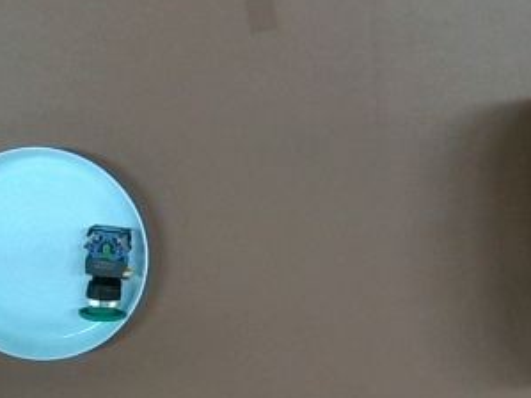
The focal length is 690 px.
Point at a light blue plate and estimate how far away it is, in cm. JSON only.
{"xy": [18, 215], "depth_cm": 59.7}
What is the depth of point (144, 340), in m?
0.61
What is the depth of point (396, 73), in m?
0.58
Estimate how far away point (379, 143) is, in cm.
59.1
